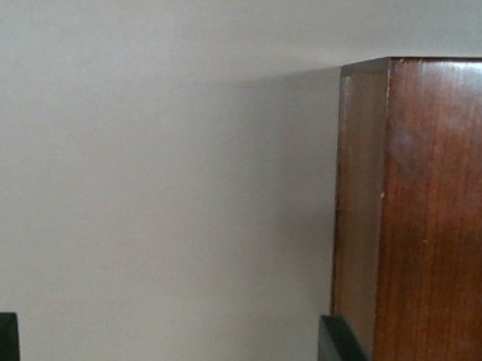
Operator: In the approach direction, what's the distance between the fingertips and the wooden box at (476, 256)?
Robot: 25.5 centimetres in the pointing direction.
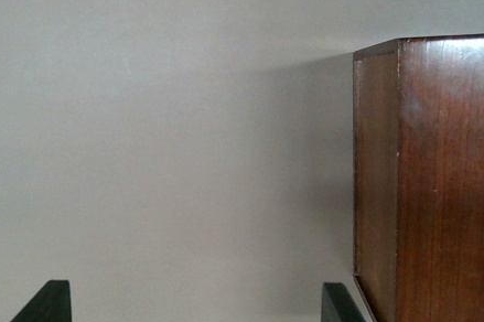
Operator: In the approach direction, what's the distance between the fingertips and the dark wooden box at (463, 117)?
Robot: 25.6 centimetres in the pointing direction.
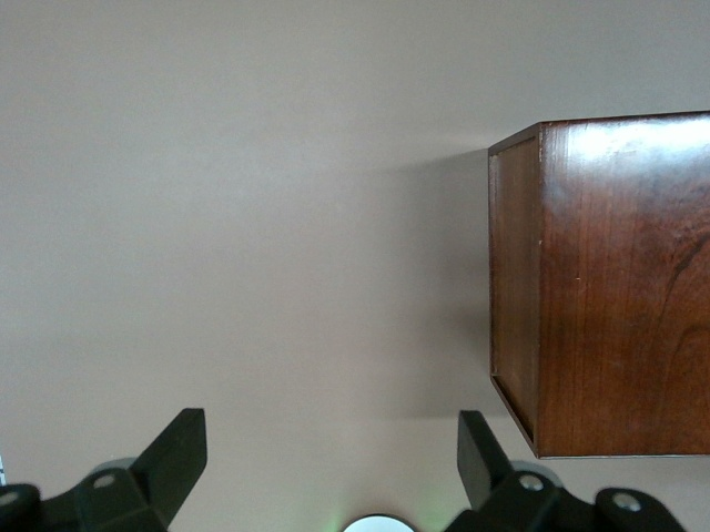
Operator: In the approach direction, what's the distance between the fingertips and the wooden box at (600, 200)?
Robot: 25.3 centimetres in the pointing direction.
